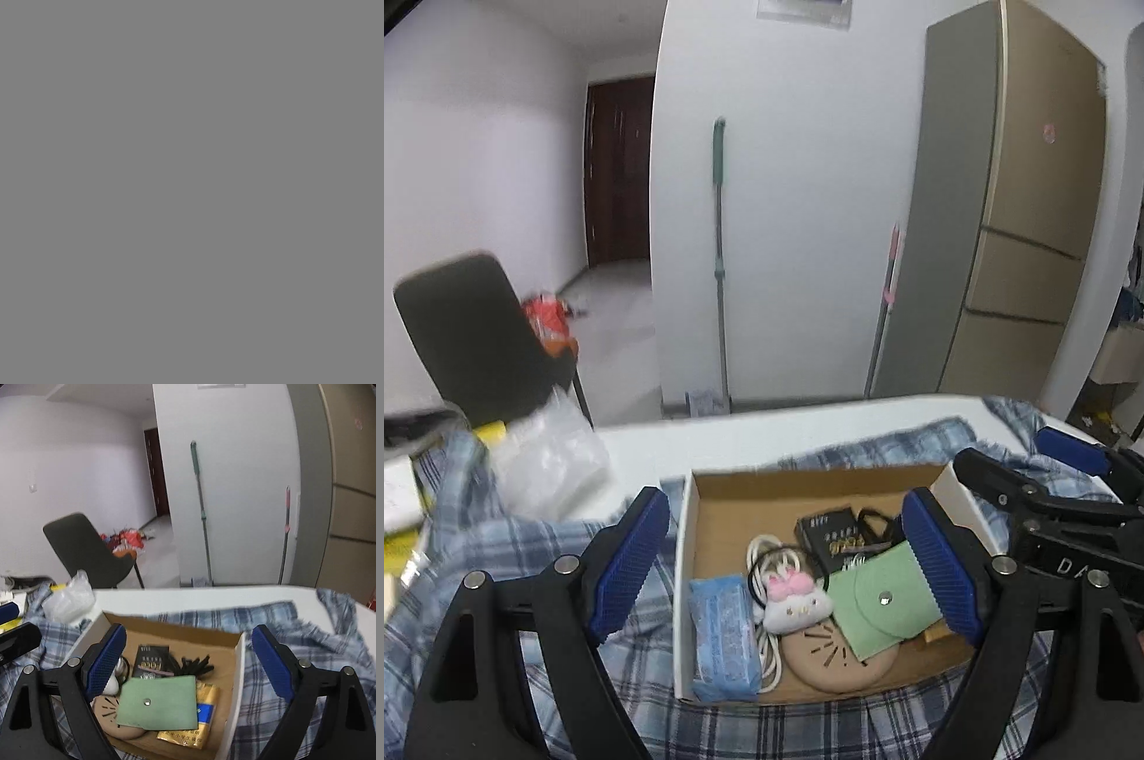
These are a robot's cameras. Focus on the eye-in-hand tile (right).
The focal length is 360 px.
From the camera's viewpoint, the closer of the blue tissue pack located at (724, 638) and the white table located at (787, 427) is the blue tissue pack.
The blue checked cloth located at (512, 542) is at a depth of 190 mm.
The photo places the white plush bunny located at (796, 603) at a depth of 190 mm.
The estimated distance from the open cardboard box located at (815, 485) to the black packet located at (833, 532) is 50 mm.
